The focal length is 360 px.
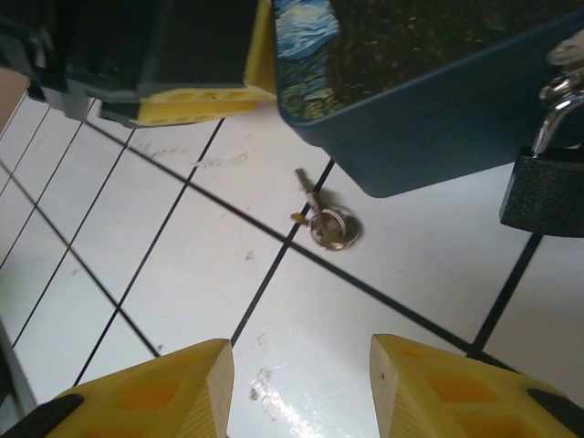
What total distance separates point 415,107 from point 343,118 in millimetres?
21

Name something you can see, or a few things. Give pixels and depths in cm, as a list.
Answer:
- dark padlock (549,187): 11.6 cm
- key (324,224): 18.3 cm
- swirl-painted box (429,109): 10.8 cm

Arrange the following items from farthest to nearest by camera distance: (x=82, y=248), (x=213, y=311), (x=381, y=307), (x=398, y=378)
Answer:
(x=82, y=248), (x=213, y=311), (x=381, y=307), (x=398, y=378)

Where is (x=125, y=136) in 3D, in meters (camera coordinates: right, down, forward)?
(-0.146, -0.076, 0.315)

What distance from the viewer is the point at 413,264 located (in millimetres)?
156

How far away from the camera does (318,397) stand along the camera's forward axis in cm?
16.0

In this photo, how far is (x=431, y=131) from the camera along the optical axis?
12.0cm

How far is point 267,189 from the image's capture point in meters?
0.212

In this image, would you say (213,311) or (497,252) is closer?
(497,252)

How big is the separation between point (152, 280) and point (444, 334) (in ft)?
0.599

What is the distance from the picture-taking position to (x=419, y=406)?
0.192ft

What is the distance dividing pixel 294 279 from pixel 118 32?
0.128 m

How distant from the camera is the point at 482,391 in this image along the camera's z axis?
66 mm

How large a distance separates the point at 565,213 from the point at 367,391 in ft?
0.326

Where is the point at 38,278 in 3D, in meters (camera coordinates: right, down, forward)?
(-0.227, 0.050, 0.320)

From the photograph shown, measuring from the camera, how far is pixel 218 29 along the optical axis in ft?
0.415

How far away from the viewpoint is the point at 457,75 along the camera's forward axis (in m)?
0.094

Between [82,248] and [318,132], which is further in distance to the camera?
[82,248]
